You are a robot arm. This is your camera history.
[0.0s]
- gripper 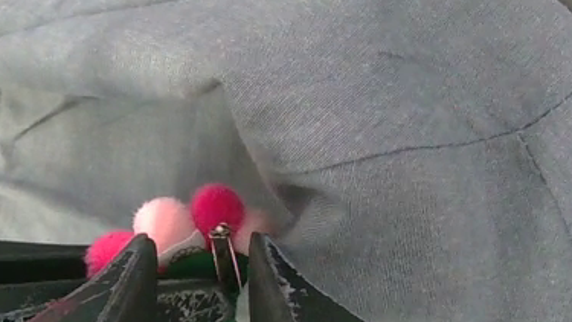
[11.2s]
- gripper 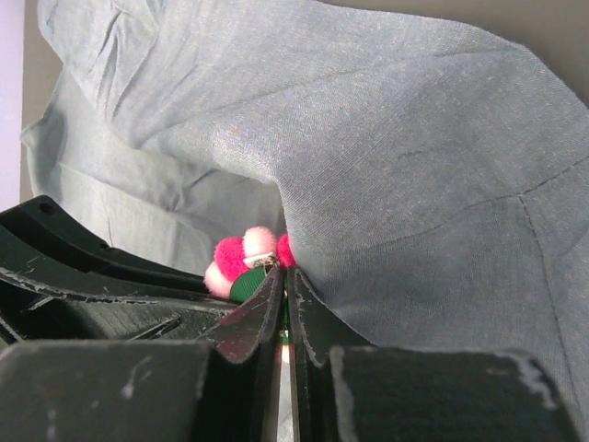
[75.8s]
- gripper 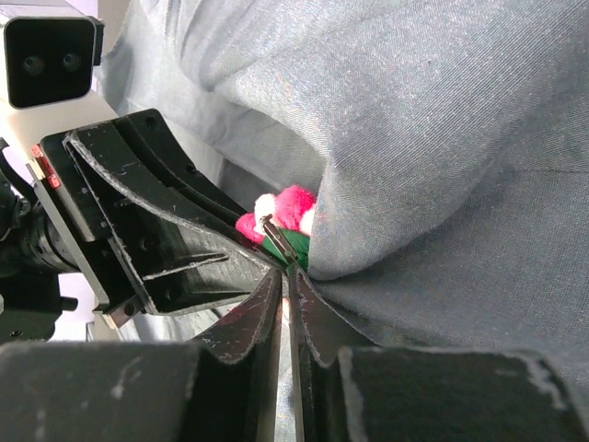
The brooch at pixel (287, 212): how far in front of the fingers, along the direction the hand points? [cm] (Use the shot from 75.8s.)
1.9 cm
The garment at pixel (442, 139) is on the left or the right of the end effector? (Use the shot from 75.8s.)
Right
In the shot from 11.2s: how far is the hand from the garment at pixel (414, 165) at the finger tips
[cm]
6.6 cm
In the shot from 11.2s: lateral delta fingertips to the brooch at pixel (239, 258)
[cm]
2.0 cm left
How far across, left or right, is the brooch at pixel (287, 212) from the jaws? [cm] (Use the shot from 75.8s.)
0.1 cm right
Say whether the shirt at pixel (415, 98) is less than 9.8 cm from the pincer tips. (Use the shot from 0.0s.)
Yes
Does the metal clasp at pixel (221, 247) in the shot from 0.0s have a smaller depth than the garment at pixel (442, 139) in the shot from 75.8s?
No
